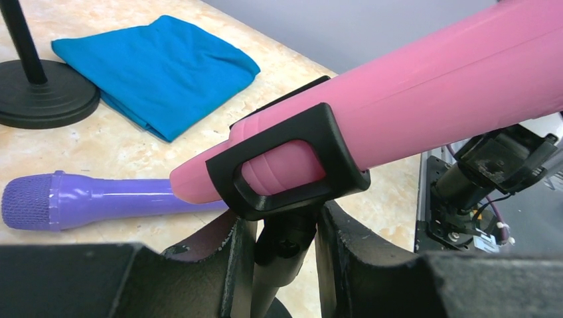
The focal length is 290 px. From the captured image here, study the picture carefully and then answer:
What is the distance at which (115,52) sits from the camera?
0.395m

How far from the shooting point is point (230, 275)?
0.079 m

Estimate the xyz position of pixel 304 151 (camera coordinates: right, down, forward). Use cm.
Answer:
(0.5, -0.2, 8.3)

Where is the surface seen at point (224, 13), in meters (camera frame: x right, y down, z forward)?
(-0.149, -0.354, 0.693)

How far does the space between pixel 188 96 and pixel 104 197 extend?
0.200 meters

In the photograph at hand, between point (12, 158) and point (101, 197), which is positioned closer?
point (101, 197)

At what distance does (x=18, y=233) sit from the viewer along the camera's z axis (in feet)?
0.752

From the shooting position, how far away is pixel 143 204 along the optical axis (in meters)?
0.253

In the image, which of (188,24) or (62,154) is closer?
(62,154)

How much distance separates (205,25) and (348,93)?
0.627m

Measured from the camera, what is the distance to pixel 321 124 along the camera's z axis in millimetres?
77

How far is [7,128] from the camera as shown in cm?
29.0

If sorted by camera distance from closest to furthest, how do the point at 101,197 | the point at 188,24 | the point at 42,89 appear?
1. the point at 101,197
2. the point at 42,89
3. the point at 188,24

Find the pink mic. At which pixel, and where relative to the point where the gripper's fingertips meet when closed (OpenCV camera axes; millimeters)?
[431, 99], offset (36, -34, -79)

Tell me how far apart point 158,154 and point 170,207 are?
9.3cm

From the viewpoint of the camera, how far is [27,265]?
32 mm

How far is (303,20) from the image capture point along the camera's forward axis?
0.686m
